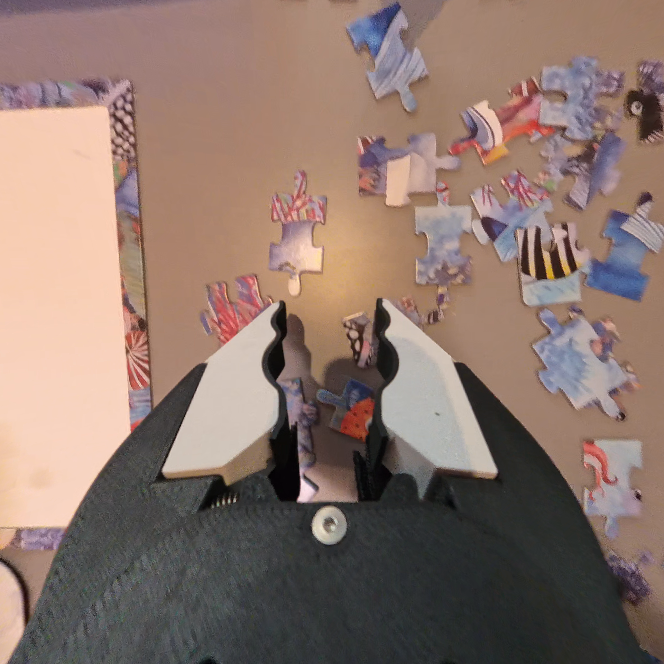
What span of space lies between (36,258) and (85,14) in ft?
0.51

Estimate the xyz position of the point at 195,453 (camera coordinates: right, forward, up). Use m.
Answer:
(-0.032, 0.065, -0.028)

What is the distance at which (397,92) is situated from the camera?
169mm

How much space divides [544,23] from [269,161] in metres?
0.18

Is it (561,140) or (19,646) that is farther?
(561,140)

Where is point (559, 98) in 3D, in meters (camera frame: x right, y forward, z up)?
(0.135, 0.166, 0.139)

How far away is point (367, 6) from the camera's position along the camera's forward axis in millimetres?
168

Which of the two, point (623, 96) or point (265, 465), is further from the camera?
point (623, 96)

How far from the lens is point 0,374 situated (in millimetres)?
185

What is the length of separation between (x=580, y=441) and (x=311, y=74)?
28.1 cm

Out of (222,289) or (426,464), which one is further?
(222,289)

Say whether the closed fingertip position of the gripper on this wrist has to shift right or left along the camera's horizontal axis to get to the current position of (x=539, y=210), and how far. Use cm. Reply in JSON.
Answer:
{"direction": "right", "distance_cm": 12.5}

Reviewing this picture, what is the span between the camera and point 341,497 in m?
0.18

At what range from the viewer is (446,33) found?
0.17 meters

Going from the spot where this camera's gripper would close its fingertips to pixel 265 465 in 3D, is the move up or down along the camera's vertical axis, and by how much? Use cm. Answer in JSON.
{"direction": "down", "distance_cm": 5.0}

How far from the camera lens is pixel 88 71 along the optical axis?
175mm

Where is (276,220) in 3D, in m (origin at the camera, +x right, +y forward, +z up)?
(-0.035, 0.175, 0.070)

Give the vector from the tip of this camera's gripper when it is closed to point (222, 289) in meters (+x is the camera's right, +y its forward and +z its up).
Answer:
(-0.070, 0.026, 0.012)

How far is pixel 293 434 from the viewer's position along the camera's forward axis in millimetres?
179

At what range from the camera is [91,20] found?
0.17m

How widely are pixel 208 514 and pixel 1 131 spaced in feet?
0.92

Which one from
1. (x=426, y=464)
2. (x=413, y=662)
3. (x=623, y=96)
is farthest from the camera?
(x=623, y=96)

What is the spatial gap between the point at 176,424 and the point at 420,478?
2.42 inches

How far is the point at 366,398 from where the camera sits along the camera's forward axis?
17.7cm

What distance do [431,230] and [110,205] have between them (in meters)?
0.20

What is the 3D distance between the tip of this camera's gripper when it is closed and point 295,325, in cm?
3.7

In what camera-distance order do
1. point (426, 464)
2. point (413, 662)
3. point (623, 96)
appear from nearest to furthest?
point (413, 662) < point (426, 464) < point (623, 96)
